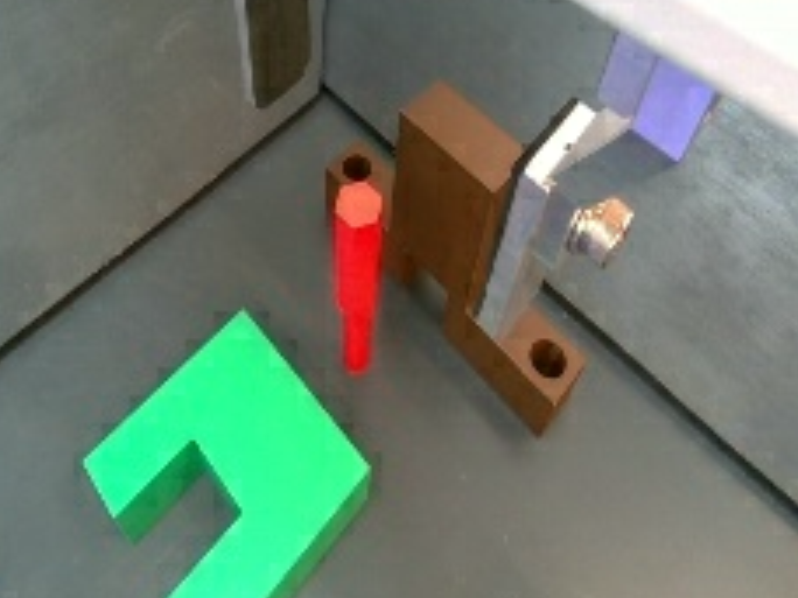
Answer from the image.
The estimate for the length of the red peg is 99 millimeters.
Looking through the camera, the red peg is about 263 millimeters away.
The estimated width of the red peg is 19 millimeters.
